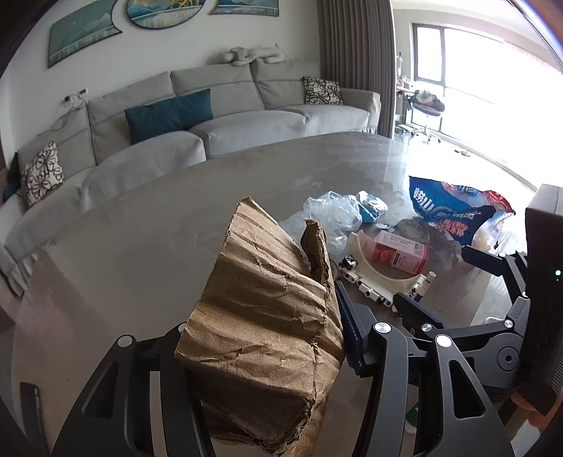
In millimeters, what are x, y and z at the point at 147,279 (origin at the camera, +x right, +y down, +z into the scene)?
(-182, 62, 250)

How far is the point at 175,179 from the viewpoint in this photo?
0.508 m

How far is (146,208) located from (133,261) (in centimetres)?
16.8

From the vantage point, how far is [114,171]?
2.782 feet

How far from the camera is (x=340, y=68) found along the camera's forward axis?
189.7cm

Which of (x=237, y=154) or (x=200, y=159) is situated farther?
(x=200, y=159)

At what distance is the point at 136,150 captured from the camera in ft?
3.144

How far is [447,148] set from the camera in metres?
2.250

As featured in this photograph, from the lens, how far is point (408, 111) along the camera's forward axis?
2956 mm

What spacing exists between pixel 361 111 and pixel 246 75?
109.3cm

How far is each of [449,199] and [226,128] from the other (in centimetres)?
123.0

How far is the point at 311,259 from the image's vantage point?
105 millimetres

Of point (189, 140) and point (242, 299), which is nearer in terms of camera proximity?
point (242, 299)

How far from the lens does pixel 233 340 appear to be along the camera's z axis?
0.062 metres

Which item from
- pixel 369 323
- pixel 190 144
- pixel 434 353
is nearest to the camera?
pixel 434 353

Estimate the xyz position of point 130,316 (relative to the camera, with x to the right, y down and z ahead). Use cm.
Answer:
(-18.4, 10.0, 20.1)

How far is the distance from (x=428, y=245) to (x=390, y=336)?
0.273 m

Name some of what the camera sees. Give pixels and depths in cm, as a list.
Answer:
- crumpled cardboard [263, 316]: 7.2 cm
